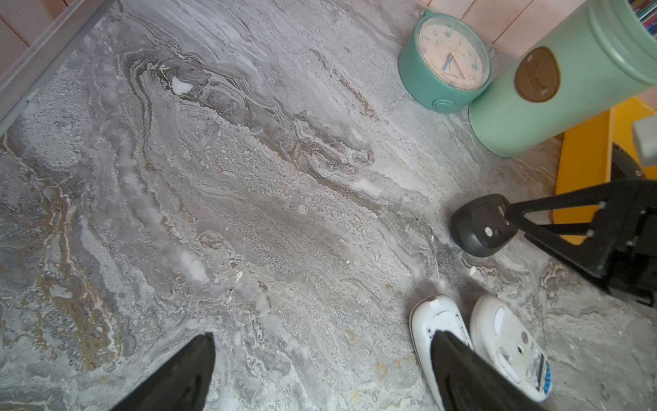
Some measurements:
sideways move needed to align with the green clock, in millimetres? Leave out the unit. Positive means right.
157

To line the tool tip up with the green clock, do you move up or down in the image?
up

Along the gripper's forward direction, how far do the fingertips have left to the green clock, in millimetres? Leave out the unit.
283

